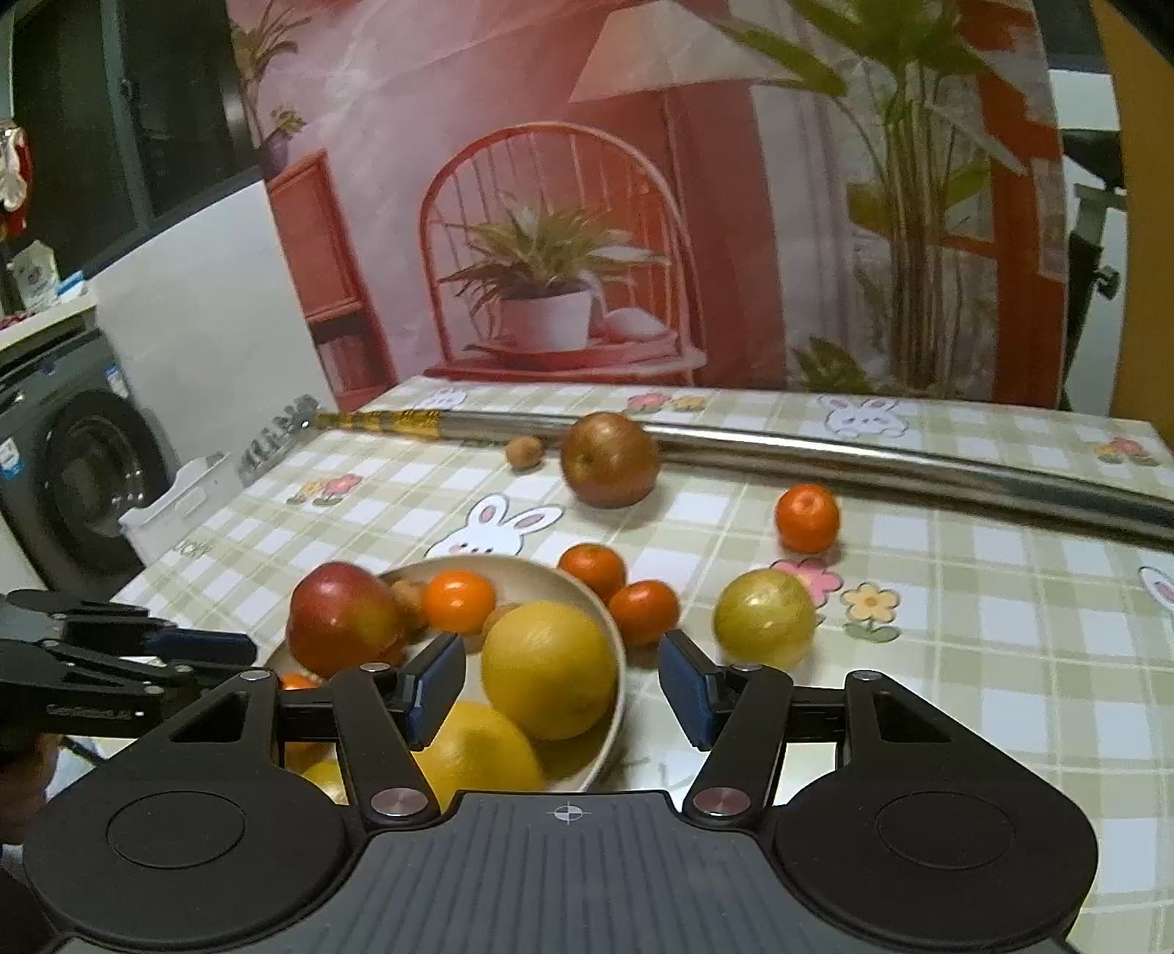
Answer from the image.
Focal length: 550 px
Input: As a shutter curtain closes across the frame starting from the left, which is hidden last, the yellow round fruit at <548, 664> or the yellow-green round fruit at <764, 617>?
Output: the yellow-green round fruit
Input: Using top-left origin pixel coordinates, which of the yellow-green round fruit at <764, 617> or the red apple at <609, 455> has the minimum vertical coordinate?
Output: the red apple
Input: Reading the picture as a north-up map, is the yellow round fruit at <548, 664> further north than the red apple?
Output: no
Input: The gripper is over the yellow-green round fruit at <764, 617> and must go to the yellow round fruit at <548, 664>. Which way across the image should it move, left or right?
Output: left
